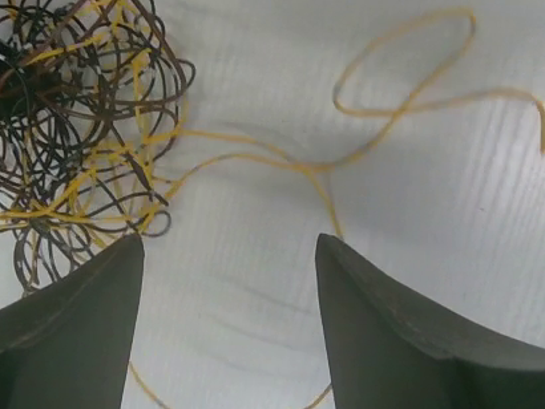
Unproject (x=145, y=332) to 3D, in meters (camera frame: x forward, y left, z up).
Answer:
(0.264, 0.066, -0.066)

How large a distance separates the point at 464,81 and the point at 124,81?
0.489 feet

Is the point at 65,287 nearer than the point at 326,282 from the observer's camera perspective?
Yes

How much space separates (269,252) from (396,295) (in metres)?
0.142

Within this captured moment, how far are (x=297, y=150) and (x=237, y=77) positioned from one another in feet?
0.139

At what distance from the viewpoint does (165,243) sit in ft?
0.828

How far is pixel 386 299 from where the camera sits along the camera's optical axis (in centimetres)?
9.8

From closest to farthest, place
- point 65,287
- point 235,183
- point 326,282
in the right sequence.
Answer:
point 65,287
point 326,282
point 235,183

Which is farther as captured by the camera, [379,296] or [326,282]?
[326,282]

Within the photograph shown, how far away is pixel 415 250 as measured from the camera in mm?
225

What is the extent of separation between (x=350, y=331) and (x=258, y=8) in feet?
0.523

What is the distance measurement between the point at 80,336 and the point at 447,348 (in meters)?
0.059

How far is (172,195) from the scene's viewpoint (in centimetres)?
24.7

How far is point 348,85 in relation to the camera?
0.719 feet

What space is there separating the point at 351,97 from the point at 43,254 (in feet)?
0.586

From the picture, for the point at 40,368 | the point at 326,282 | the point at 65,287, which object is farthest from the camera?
the point at 326,282

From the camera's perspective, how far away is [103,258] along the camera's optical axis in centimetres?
11.9

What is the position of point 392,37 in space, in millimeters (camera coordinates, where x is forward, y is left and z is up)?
(212, -48, 68)

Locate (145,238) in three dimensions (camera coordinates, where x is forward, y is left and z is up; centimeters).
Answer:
(25.5, 6.3, -1.6)

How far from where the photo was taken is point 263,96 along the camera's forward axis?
228 mm

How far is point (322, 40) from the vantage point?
21.8 centimetres

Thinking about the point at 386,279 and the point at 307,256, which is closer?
the point at 386,279

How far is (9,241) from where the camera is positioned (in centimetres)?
27.6
